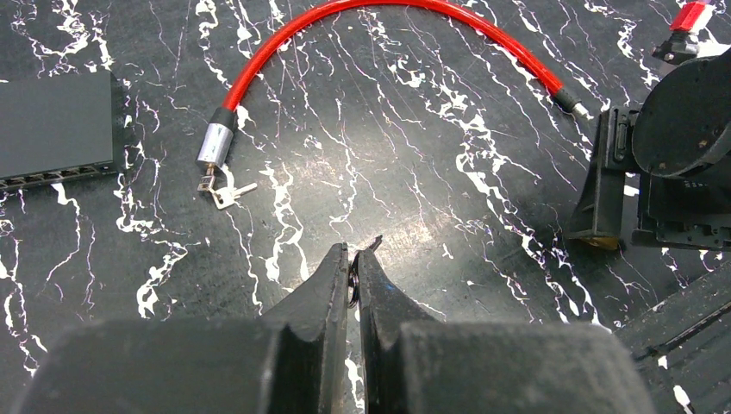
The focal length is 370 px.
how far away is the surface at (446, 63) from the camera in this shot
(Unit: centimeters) Close to 42.9 cm.
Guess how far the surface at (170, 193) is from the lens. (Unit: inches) Approximately 13.5 in.
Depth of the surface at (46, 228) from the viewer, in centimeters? That's 32.3 cm.
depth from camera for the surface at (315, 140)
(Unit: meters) I'd say 0.378 m.
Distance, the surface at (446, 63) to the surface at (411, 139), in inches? The distance is about 4.5 in.
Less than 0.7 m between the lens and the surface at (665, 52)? Yes.
